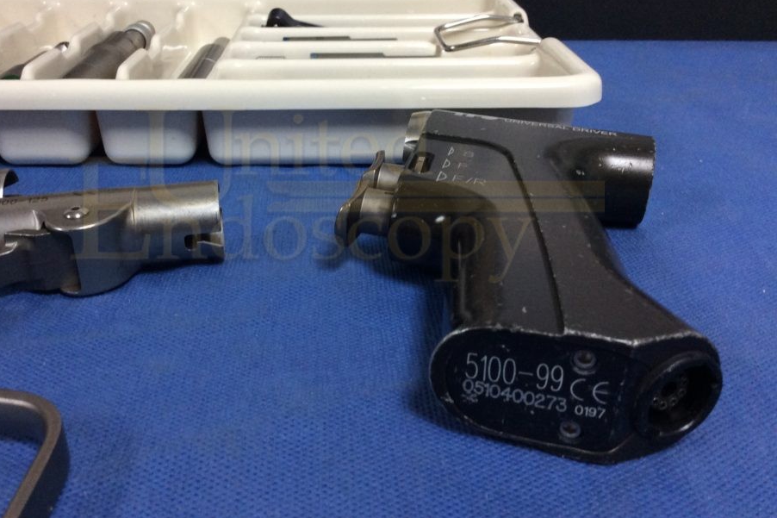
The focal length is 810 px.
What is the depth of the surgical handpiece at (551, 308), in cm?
21.1
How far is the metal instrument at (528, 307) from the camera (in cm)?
21.1
